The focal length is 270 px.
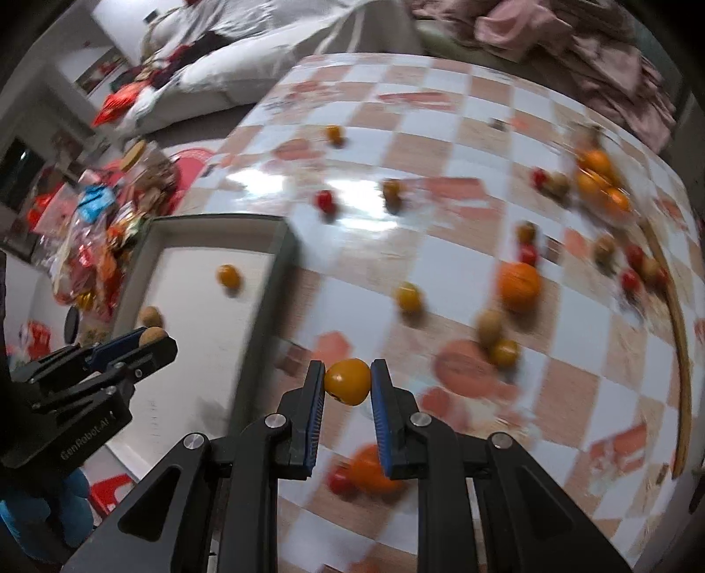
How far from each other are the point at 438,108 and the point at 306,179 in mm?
194

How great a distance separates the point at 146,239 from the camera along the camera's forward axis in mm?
262

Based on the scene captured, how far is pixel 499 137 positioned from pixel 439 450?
0.321 metres

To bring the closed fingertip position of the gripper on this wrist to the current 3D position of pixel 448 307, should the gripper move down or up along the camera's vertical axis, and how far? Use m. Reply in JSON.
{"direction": "up", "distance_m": 0.031}

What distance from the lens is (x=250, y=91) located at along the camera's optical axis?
0.952 m

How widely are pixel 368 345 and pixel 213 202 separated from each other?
10.03 inches

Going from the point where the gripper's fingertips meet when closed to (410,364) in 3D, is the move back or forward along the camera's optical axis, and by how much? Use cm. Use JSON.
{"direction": "forward", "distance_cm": 6.1}

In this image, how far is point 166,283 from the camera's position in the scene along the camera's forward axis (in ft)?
0.874

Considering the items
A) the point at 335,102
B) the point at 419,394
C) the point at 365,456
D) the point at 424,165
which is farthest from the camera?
the point at 335,102

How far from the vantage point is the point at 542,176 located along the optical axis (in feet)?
0.629

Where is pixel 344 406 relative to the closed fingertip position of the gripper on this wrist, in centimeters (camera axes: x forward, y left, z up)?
(6.2, 0.2, -4.2)

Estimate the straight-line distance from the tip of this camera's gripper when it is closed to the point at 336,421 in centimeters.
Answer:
8.1

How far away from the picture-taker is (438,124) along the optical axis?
0.254 meters

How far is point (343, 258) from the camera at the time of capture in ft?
0.747

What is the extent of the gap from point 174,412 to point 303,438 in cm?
22.5

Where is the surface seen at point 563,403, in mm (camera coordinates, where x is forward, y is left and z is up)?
(150, -170, -81)

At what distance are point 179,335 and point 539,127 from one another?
491mm

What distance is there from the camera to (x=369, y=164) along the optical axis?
254 mm

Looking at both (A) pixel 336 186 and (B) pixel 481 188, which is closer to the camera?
(B) pixel 481 188

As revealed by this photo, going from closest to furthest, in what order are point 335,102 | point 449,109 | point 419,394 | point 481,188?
point 419,394 → point 481,188 → point 449,109 → point 335,102

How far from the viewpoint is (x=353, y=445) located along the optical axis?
18.1cm

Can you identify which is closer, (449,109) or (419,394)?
(419,394)

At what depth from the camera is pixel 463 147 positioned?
0.777 feet

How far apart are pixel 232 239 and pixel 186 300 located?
81 mm

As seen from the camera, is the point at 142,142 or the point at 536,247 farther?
the point at 142,142

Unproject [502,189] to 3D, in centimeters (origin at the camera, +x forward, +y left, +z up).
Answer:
(21.3, -15.1, 10.7)

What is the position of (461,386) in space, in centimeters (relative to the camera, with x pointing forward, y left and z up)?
(17.7, -8.4, -6.2)
